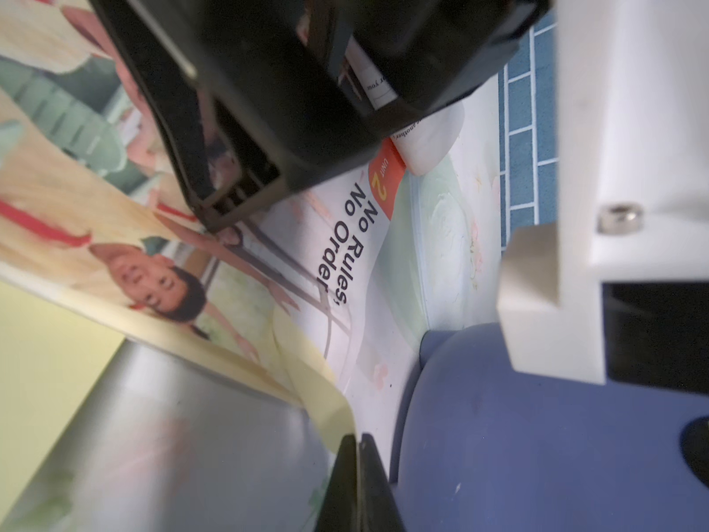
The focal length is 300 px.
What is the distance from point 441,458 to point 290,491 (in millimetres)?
83

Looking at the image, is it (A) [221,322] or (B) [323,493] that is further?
(B) [323,493]

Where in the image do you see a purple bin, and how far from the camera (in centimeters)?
(519, 436), 14.7 centimeters

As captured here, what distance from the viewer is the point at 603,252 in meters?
0.054

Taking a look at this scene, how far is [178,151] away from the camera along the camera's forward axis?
81 mm

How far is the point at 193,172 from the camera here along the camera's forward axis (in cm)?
8.9

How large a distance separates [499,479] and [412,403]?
0.071 m

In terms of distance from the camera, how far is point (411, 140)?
19.8 cm

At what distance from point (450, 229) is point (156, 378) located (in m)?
0.289

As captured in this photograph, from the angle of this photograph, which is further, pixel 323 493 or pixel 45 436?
pixel 323 493

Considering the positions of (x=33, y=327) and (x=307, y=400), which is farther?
(x=307, y=400)

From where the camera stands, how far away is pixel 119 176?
8.9cm

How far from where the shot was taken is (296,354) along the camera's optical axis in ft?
0.465

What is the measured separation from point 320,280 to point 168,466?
9.3 centimetres

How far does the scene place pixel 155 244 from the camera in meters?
0.096

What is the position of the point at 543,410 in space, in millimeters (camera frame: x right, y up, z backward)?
(94, -67, -148)

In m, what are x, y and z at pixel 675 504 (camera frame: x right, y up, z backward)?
(0.118, -0.082, -0.109)

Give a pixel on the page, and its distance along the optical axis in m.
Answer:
(320, 392), 0.153 m

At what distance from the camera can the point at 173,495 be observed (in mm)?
99
